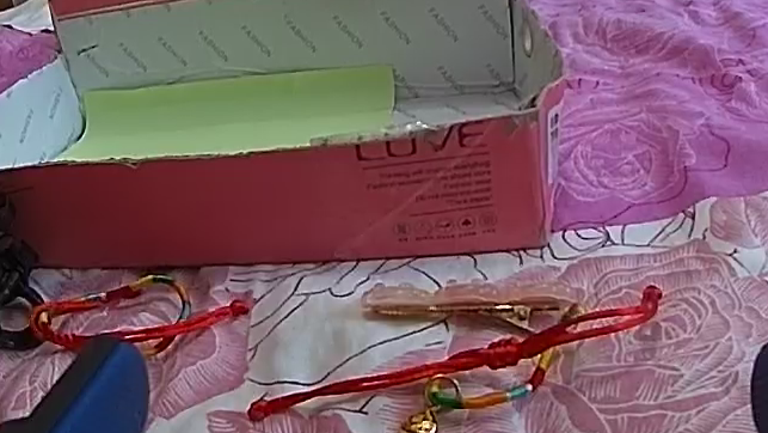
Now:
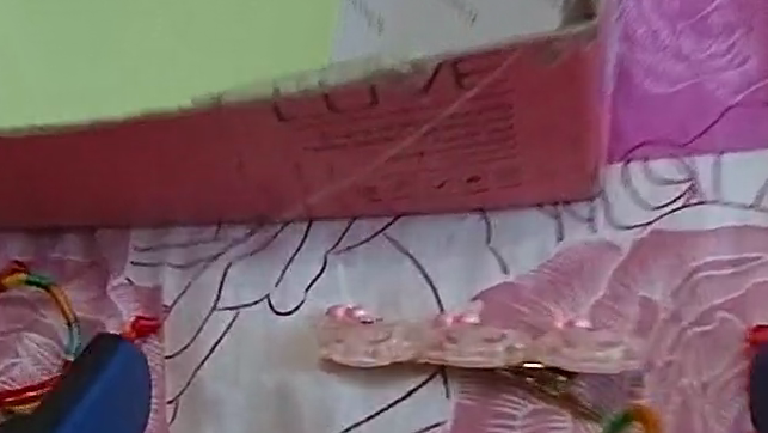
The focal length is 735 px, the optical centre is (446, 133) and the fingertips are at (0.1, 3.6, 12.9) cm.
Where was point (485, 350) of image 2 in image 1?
[472, 306]
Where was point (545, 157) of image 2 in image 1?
[510, 207]
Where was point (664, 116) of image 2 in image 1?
[589, 211]
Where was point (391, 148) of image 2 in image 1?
[418, 189]
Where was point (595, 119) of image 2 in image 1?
[541, 190]
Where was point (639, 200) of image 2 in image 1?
[572, 246]
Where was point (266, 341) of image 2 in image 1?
[327, 308]
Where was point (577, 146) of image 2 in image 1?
[530, 199]
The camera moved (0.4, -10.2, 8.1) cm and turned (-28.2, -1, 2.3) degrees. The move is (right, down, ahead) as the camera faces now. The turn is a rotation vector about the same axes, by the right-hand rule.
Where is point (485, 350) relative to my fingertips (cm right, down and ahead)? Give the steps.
Match in image 1: (472, 306)
Lens distortion: small
Without the rotation = (472, 306) rotated by (28.2, 1, -2.3) degrees = (485, -65)
Parallax in y = -65 - 350 = -415 px
Pixels from centre = -65 - 133 = -198 px
Depth = (focal length * move down - pixels from centre * move ahead) / parallax = (735 * (-10.2) - (-198) * 8.1) / (-415) = (-7497 - (-1603.8)) / (-415) = -5893.2 / (-415) = 14.2 cm
Right of the camera = (x - centre x) * depth / focal length = (485 - 446) * 14.2 / 735 = 0.8 cm
Down from the camera = (y - centre y) * depth / focal length = (350 - 133) * 14.2 / 735 = 4.2 cm
From the fingertips = (right, down, depth) - fingertips = (0.8, 4.2, 14.2) - (0.1, 3.6, 12.9) = (0.7, 0.6, 1.3) cm
Between the fingers? maybe
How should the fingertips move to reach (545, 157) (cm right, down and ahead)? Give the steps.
Match in image 1: (510, 207)
Lens distortion: small
Without the rotation = (510, 207) rotated by (28.2, 1, -2.3) degrees = (524, -174)
Parallax in y = -174 - 157 = -331 px
Pixels from centre = -174 - 133 = -307 px
Depth = (focal length * move down - pixels from centre * move ahead) / parallax = (735 * (-10.2) - (-307) * 8.1) / (-331) = (-7497 - (-2486.7)) / (-331) = -5010.3 / (-331) = 15.1 cm
Right of the camera = (x - centre x) * depth / focal length = (545 - 446) * 15.1 / 735 = 2.0 cm
Down from the camera = (y - centre y) * depth / focal length = (157 - 133) * 15.1 / 735 = 0.5 cm
From the fingertips = (right, down, depth) - fingertips = (2.0, 0.5, 15.1) - (0.1, 3.6, 12.9) = (1.9, -3.1, 2.2) cm
Between the fingers? no
